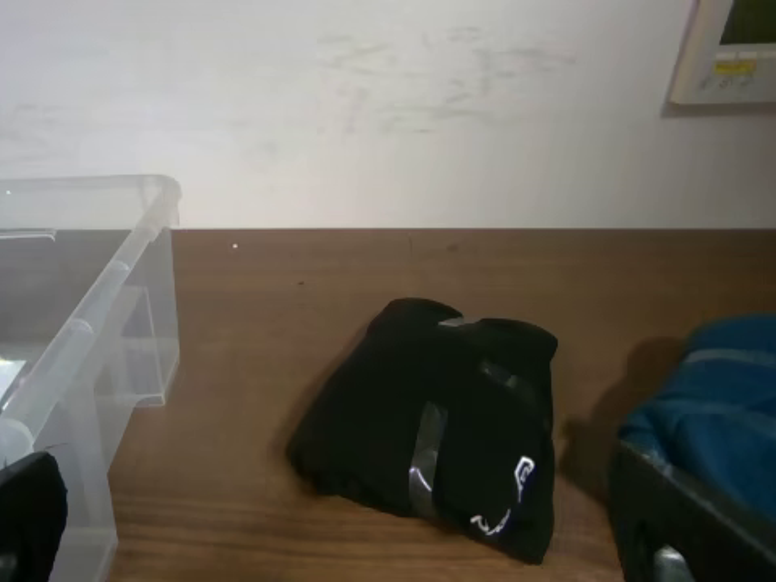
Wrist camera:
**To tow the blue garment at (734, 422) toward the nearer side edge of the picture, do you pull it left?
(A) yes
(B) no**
(B)

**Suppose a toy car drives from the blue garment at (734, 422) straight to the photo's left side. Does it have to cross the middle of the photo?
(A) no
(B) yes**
(B)

